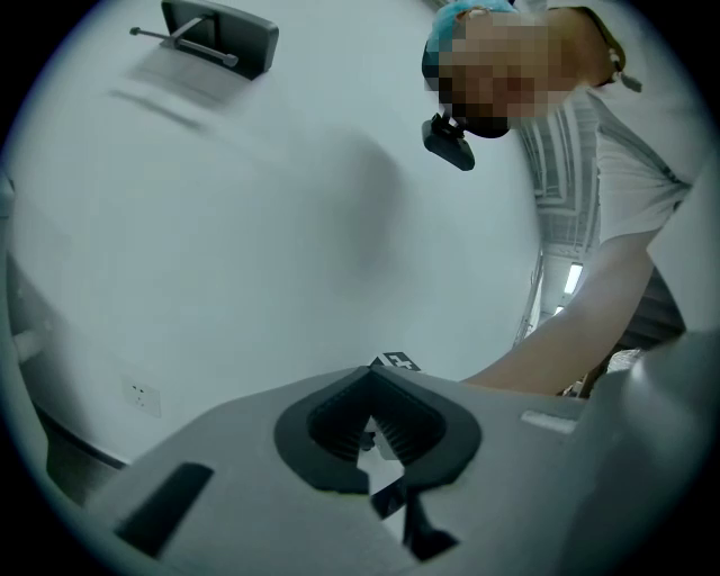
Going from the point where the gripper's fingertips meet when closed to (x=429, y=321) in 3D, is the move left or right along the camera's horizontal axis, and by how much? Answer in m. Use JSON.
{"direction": "right", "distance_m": 0.174}

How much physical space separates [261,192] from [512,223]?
3.646ft

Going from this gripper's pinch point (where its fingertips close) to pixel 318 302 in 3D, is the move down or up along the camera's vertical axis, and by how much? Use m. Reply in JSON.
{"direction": "up", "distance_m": 0.024}

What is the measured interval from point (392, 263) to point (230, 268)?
0.951 ft

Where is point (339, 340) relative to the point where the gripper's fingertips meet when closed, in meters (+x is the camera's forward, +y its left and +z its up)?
(0.212, 0.056, -0.055)

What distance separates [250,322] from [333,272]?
6.27 inches

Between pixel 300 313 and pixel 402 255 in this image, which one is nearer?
pixel 300 313

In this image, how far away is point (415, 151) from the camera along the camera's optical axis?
325 mm

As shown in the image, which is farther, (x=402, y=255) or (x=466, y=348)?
(x=466, y=348)

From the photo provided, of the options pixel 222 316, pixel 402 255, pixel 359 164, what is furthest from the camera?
pixel 402 255

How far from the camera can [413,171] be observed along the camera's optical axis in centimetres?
33.3

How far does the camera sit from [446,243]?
0.43m

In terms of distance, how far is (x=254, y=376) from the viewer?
250 mm

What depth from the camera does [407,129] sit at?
30.4 centimetres

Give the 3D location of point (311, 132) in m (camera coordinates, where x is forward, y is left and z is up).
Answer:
(0.219, 0.088, 0.255)

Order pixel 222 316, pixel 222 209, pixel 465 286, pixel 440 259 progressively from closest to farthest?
pixel 222 209
pixel 222 316
pixel 440 259
pixel 465 286

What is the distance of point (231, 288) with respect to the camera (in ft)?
0.70

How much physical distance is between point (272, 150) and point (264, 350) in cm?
32.3

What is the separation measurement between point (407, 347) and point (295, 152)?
485 millimetres

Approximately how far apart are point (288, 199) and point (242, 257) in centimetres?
11.0

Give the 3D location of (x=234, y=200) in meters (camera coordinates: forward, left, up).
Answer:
(0.194, 0.185, 0.121)

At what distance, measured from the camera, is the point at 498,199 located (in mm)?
585

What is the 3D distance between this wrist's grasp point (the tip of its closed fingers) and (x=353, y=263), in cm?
21.8

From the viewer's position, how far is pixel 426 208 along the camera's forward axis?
0.37 meters

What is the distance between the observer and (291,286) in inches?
10.22

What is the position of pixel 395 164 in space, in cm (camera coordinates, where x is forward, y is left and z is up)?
(30.7, -6.5, 25.0)

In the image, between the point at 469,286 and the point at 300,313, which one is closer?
the point at 300,313
